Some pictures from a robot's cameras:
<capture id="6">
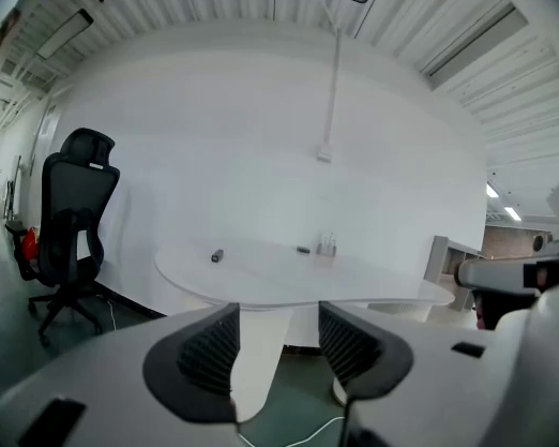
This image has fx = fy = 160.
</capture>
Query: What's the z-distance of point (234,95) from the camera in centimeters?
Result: ~82.0 centimetres
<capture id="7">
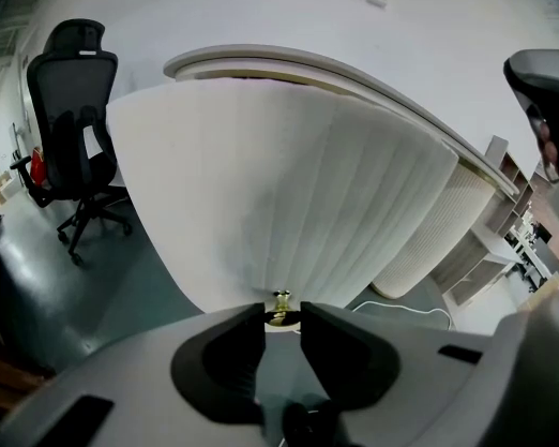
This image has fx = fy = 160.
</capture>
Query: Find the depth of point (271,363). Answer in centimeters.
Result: ~48.0 centimetres
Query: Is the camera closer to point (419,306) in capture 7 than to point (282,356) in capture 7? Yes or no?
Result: No
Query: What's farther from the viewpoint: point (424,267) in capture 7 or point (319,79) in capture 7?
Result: Point (424,267) in capture 7
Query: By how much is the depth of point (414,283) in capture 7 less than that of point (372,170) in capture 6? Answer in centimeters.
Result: 28.9 centimetres
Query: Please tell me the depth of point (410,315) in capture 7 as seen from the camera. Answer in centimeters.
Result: ~64.0 centimetres
